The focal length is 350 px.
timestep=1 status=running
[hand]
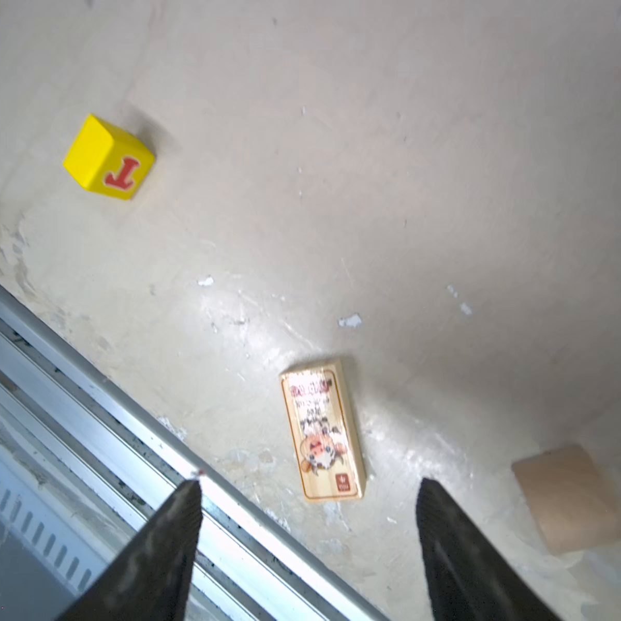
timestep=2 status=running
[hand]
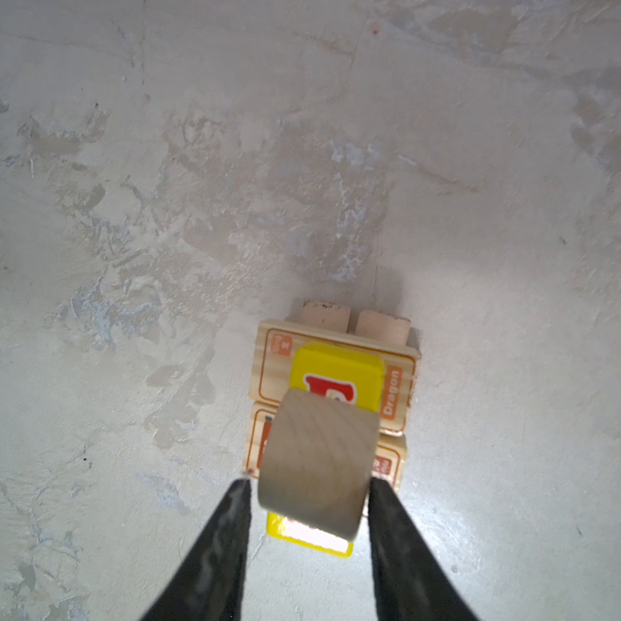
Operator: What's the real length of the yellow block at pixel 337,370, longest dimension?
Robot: 28mm
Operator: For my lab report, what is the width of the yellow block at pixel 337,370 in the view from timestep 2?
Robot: 15mm
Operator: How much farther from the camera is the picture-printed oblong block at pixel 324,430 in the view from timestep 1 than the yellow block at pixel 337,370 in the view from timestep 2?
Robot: 54mm
